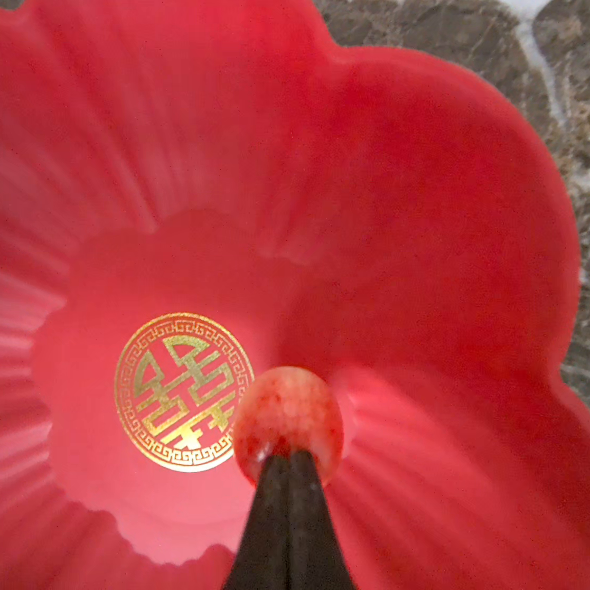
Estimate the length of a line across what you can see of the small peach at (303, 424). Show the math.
Physical span ≈ 3.4 cm
Edge pixels: (231, 424), (343, 425)
Span in pixels = √((343 − 231)² + (425 − 424)²) = 112 px
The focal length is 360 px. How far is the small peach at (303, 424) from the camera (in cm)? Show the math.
Distance = focal length × physical span / span in pixels = 360 × 3.4 / 112 = 10.9 cm
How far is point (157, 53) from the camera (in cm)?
10.8
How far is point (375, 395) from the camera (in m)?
0.127
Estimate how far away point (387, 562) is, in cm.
11.4
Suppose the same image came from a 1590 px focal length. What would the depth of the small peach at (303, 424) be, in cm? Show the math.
Distance = focal length × physical span / span in pixels = 1590 × 3.4 / 112 = 48.3 cm
